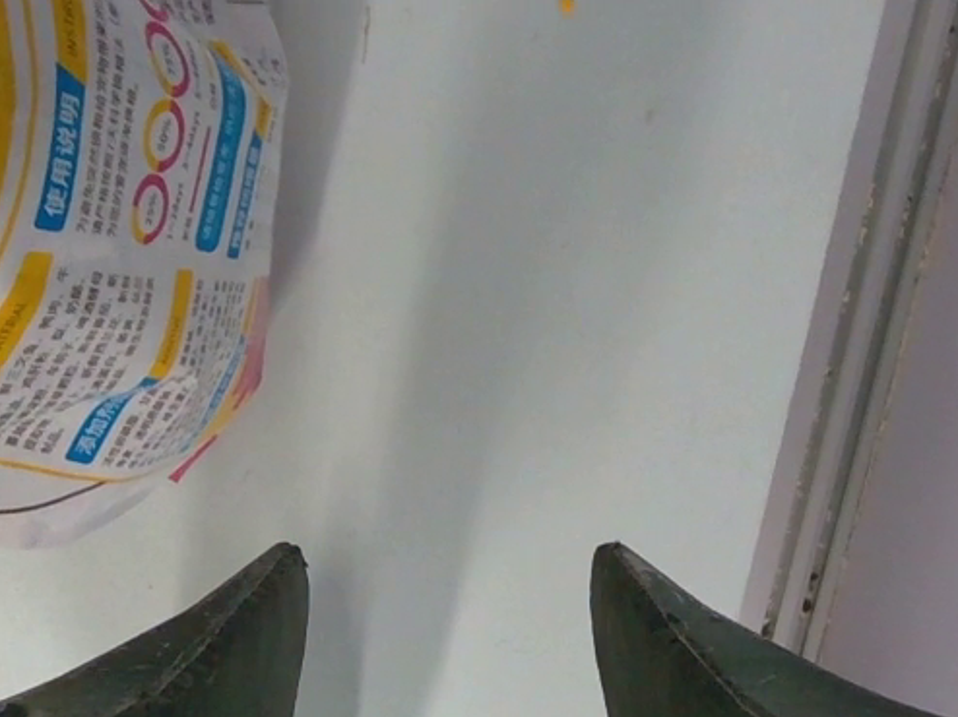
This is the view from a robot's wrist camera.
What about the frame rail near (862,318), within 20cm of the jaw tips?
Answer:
nope
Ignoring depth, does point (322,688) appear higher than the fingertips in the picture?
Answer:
nope
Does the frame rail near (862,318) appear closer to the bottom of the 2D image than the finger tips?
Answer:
nope
